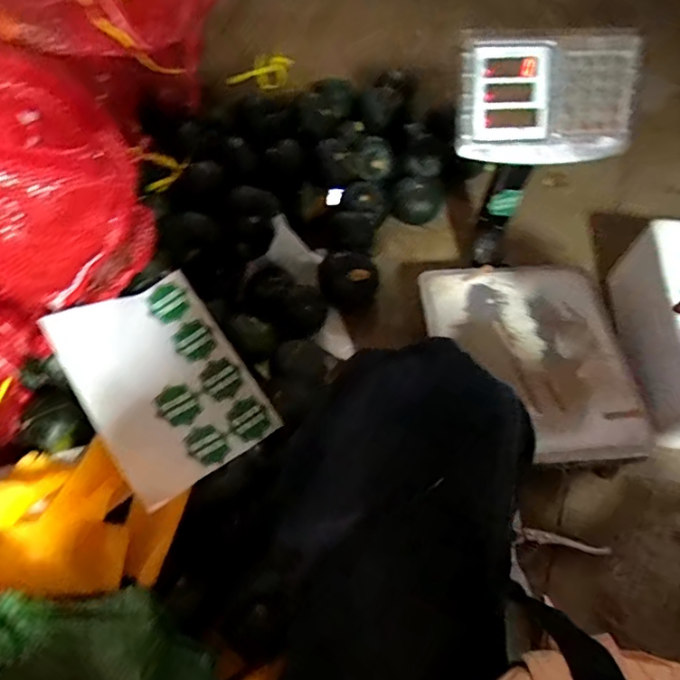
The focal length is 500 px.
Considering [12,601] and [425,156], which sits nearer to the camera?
[12,601]

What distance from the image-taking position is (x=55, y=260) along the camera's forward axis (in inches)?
22.97

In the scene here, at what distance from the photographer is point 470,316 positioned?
0.784 metres

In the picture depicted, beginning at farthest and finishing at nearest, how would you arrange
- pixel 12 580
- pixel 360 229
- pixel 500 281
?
pixel 360 229, pixel 500 281, pixel 12 580

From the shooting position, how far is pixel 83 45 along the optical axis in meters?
0.742

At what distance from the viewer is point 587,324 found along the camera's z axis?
0.771 m

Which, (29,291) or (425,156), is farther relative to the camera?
(425,156)

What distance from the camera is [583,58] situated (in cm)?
63.5

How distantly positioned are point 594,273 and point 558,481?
36.1cm

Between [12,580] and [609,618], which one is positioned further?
[609,618]

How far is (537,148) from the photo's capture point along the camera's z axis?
0.669 metres

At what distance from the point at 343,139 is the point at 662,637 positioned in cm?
95.8

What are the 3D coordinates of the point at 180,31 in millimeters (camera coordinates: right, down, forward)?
(-280, -542, 885)

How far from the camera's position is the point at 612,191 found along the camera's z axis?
100.3 centimetres

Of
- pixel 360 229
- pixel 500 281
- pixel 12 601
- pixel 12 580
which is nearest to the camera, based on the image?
pixel 12 601

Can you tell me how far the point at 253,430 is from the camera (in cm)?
68.9

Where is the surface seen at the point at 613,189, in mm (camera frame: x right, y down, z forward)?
(540, -297, 996)

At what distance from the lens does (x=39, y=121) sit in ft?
1.850

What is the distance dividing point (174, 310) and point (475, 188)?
66.3cm

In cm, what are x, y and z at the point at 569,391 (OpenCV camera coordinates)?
(33.4, 7.6, 73.5)

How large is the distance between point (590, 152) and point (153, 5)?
769mm

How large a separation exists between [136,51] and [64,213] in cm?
38.2

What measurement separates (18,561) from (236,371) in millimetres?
319
